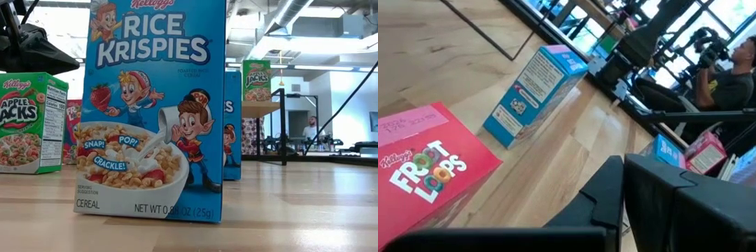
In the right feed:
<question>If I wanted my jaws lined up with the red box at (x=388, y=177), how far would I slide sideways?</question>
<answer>Left by 8 centimetres</answer>
